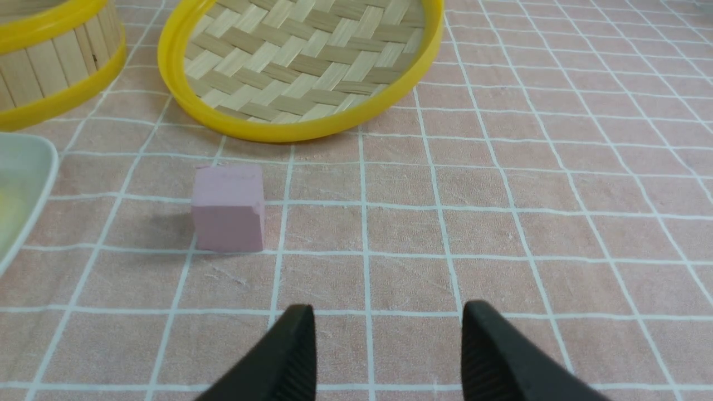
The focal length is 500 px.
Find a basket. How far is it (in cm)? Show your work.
Pixel: (286, 68)
Edge pixels: (161, 71), (426, 71)
Size in pixels = 426 - 161 = 265 px
Real size ≈ 20.2 cm
Distance = focal length · real size / size in pixels = 500 · 20.2 / 265 = 38.1 cm
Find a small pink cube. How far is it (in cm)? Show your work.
Pixel: (229, 196)
Edge pixels: (228, 165), (228, 252)
Size in pixels = 252 - 165 = 87 px
Real size ≈ 4.8 cm
Distance = focal length · real size / size in pixels = 500 · 4.8 / 87 = 27.6 cm
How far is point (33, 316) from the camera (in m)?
0.245
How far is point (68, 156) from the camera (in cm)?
33.4
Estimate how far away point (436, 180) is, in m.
0.340
